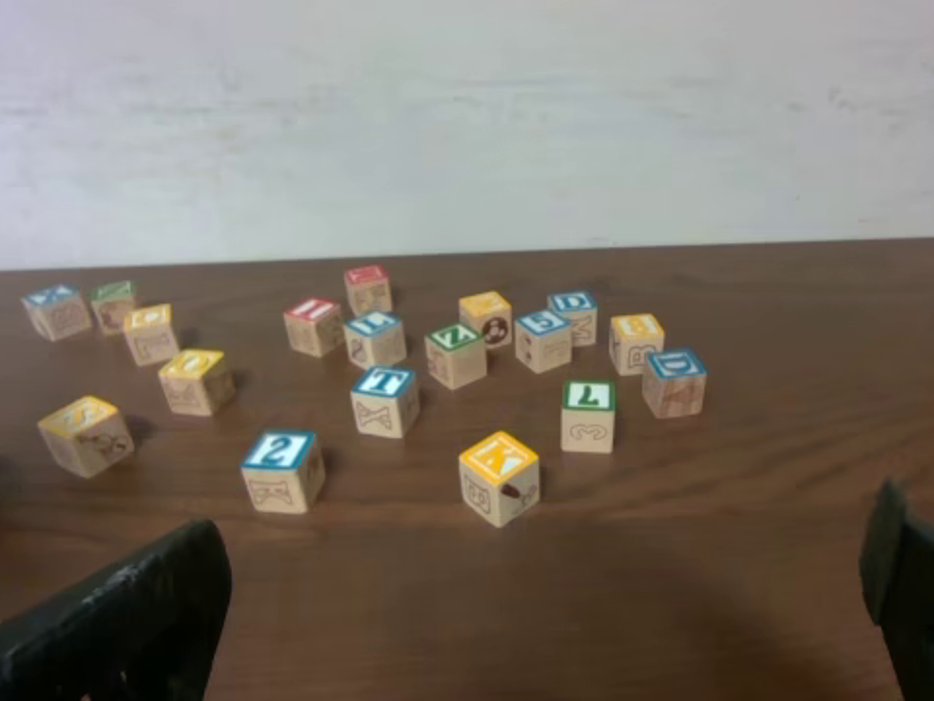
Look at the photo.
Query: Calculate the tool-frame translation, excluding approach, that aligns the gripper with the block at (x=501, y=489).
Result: 20 mm left, 116 mm down
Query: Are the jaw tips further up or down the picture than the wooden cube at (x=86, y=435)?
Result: Down
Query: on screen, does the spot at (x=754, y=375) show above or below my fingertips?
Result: Above
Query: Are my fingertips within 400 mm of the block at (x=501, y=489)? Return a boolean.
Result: True
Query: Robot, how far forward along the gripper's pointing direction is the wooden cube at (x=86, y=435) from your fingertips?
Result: About 217 mm
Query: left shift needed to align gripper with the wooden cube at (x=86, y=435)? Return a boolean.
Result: True
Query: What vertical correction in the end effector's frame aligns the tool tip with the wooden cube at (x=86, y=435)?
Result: 114 mm down
